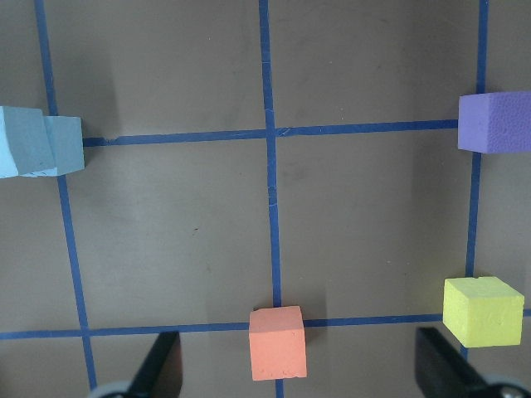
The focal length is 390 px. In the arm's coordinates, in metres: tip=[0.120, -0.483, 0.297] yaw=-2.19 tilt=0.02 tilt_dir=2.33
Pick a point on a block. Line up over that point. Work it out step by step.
Block: at (277, 343)
Going straight down, the gripper lands at: (278, 214)
Error right in the picture ≈ -0.005 m
Error up in the picture ≈ -0.135 m
Picture right, in the arm's axes = (cos(yaw), sin(yaw)) = (cos(-2.19), sin(-2.19)) = (-0.580, -0.814)
Picture up, in the arm's axes = (-sin(yaw), cos(yaw)) = (0.814, -0.580)
Move = error right × picture right + error up × picture up = -0.005 × (-0.580, -0.814) + (-0.135) × (0.814, -0.580) = (-0.107, 0.082) m
New position = tip + move = (0.120, -0.483) + (-0.107, 0.082) = (0.013, -0.401) m
Length of the move = √((-0.107)² + 0.082²) = 0.135 m
Already lined up (within 0.02 m)? 0.135 ≥ 0.02, so no
